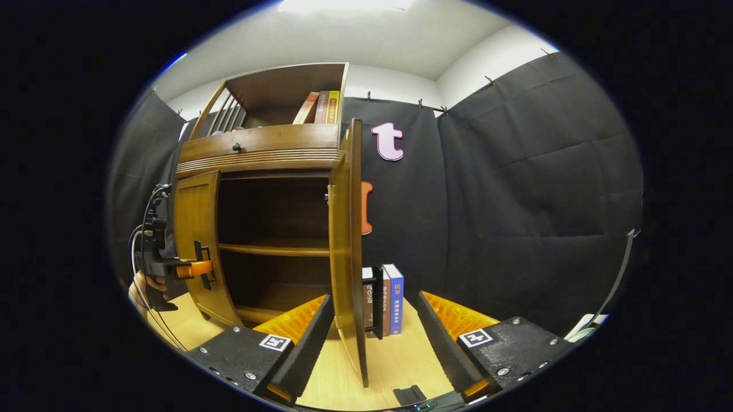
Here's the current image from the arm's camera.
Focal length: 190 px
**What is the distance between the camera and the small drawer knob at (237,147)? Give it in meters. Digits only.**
0.41

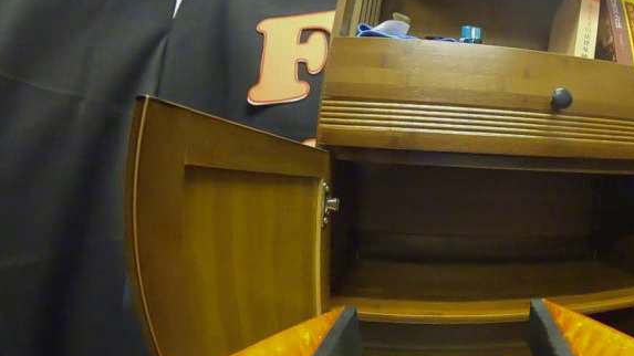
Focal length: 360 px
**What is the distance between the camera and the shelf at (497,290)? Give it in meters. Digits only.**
0.50

